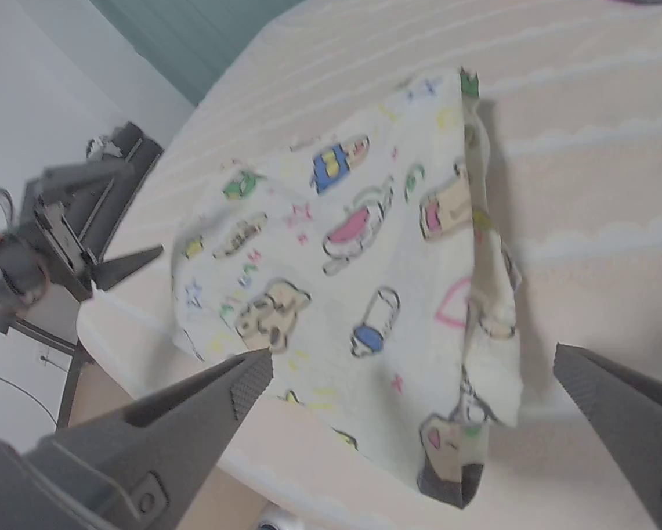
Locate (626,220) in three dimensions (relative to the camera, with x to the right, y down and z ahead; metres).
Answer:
(0.149, -0.016, 0.106)

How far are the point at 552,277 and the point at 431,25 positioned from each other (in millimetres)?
364

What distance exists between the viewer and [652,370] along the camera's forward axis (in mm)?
81

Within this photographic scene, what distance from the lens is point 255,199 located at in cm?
25.8

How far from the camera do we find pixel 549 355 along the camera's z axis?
11.5 cm

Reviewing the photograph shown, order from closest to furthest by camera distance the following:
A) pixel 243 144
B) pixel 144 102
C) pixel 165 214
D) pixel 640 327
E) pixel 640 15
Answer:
pixel 640 327
pixel 640 15
pixel 243 144
pixel 165 214
pixel 144 102

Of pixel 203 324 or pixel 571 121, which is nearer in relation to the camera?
pixel 571 121

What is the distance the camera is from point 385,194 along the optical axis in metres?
0.170

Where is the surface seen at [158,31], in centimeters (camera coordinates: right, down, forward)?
(-134.4, -154.2, 166.6)

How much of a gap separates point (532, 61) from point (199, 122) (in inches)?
33.48

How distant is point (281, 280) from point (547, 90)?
0.238 meters

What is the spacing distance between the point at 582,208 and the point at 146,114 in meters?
2.659

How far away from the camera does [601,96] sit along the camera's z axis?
13.1 cm

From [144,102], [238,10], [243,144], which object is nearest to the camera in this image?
[243,144]

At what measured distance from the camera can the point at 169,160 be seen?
2.514 ft

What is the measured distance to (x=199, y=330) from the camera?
0.229m

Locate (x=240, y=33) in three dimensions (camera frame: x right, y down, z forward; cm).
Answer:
(-67.8, -144.9, 162.1)

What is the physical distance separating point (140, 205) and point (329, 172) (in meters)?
0.725

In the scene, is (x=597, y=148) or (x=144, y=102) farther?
(x=144, y=102)

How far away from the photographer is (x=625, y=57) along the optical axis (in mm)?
122

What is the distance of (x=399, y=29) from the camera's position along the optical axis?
1.131 feet

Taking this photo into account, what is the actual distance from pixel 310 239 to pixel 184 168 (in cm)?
54.4

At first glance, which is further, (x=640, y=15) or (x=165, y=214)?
(x=165, y=214)
